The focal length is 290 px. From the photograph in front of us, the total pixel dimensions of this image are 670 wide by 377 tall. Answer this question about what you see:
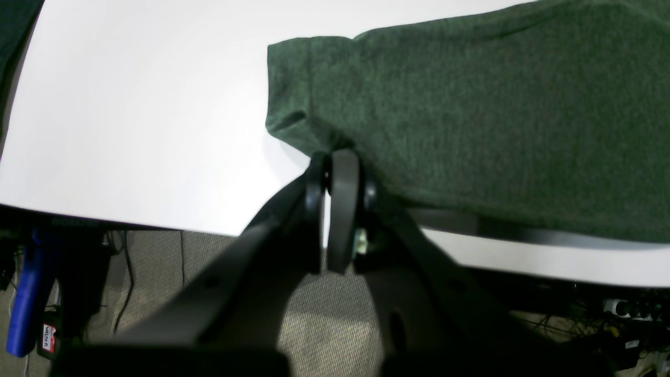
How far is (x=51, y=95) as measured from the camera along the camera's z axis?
16.3 centimetres

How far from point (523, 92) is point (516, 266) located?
0.271 feet

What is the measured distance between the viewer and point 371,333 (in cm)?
73.1

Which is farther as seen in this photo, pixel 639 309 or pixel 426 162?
pixel 639 309

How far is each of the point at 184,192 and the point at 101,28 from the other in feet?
0.387

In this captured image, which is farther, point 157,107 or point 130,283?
point 130,283

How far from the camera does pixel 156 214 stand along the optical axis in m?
0.147

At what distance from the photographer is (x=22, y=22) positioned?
17.2cm

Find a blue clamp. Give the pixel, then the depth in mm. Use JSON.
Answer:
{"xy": [25, 292], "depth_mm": 193}

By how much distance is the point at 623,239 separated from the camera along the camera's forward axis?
0.127 m

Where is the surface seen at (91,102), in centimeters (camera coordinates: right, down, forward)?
(-14.2, -5.1, 16.0)

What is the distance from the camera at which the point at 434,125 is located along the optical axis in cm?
13.5

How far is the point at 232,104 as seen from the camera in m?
0.153

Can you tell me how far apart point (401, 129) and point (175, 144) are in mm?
119

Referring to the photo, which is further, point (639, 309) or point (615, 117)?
point (639, 309)

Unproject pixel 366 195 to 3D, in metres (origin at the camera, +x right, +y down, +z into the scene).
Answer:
(0.009, 0.001, 0.095)

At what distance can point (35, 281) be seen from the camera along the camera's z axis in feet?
0.642

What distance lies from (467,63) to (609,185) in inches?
3.39
